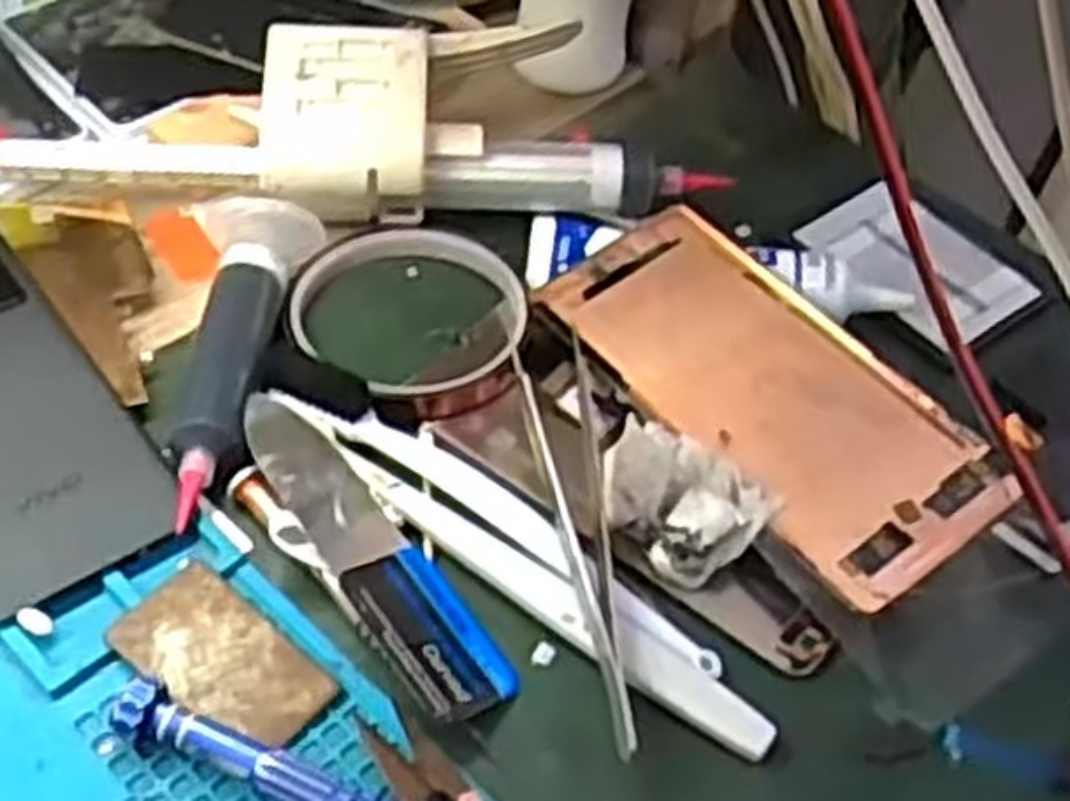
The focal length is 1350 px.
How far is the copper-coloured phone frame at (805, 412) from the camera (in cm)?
44.9
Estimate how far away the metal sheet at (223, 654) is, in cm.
38.6
